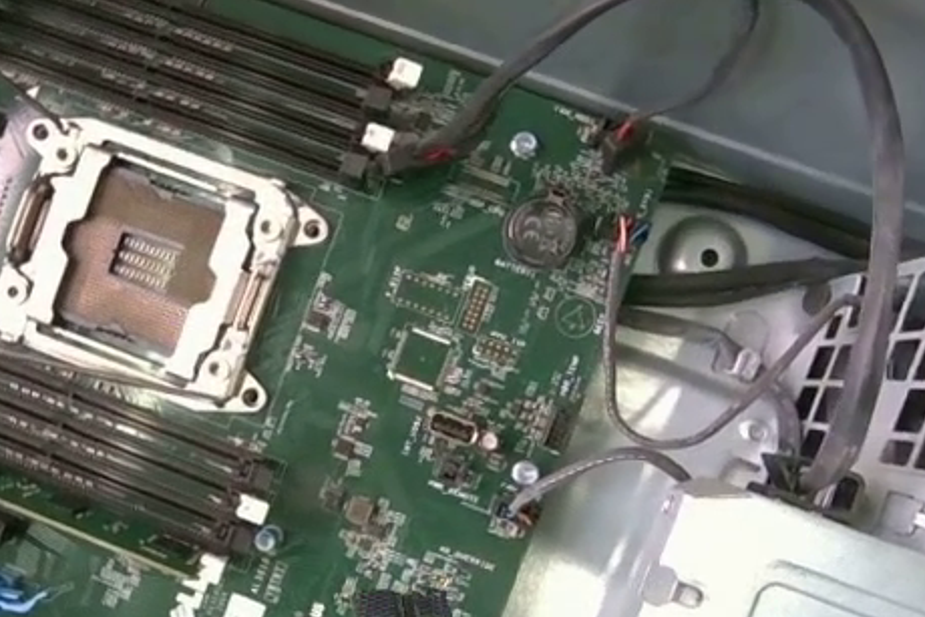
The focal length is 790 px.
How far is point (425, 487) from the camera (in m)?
0.246
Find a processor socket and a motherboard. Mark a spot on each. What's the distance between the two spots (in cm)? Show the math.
Processor socket: at (147, 246), depth: about 25.1 cm
Motherboard: at (107, 380), depth: about 25.2 cm
Difference across the image: about 4.5 cm
Depth difference = 25.2 - 25.1 = 0.1 cm
Total distance = sqrt(difference across the image^2 + depth difference^2) = sqrt(4.5^2 + 0.1^2) = 4.5 cm
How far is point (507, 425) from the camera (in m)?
0.245
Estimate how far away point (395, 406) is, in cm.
24.7
